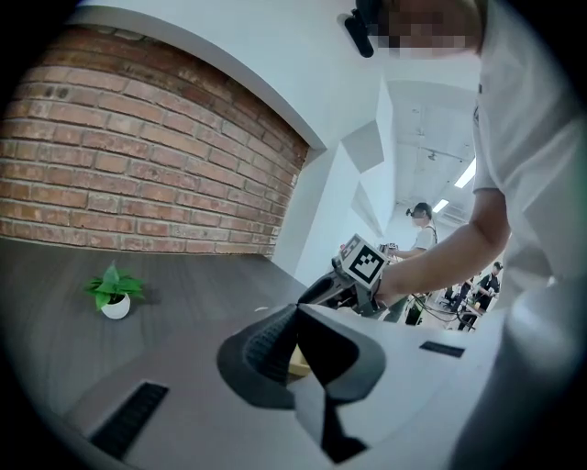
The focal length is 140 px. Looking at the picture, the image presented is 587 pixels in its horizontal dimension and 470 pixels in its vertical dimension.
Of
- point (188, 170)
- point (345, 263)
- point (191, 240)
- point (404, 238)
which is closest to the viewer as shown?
point (345, 263)

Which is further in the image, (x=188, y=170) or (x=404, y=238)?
(x=404, y=238)

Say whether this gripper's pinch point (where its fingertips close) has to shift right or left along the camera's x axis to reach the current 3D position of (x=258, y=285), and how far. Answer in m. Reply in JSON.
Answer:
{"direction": "left", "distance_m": 0.131}

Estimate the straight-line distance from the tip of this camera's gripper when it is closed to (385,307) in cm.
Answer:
24.6

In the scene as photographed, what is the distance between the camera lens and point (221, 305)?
0.309 metres

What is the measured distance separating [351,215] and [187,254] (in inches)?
66.60

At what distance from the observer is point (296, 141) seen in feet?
2.173

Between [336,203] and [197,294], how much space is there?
30.73 inches

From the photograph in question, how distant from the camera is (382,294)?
0.763 feet

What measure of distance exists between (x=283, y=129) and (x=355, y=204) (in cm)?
135.1

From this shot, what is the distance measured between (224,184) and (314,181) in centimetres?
44.5

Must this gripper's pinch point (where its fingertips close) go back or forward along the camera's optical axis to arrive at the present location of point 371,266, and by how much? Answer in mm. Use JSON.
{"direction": "forward", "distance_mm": 108}

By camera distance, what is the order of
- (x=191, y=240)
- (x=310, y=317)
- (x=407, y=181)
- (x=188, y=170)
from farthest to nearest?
(x=407, y=181), (x=191, y=240), (x=188, y=170), (x=310, y=317)

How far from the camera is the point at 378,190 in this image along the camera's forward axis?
1.689 meters

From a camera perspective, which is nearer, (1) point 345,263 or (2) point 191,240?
(1) point 345,263

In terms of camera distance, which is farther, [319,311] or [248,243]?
[248,243]

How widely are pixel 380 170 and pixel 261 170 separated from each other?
5.471 feet

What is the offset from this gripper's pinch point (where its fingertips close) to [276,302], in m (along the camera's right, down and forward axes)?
(-0.060, 0.152, 0.294)

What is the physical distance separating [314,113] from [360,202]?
1.314 meters

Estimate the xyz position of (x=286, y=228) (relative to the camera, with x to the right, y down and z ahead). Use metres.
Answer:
(-0.038, -0.047, 0.782)

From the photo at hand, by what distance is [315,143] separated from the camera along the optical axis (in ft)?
2.113

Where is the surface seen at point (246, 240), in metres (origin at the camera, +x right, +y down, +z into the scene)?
(-0.230, 0.018, 0.658)

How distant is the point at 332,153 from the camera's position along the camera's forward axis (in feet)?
2.120

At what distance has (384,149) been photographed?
719 millimetres

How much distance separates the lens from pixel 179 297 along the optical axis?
26.4 cm

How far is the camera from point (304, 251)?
2.344 feet

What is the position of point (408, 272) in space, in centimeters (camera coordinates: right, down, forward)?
(22.1, 6.9, 21.7)
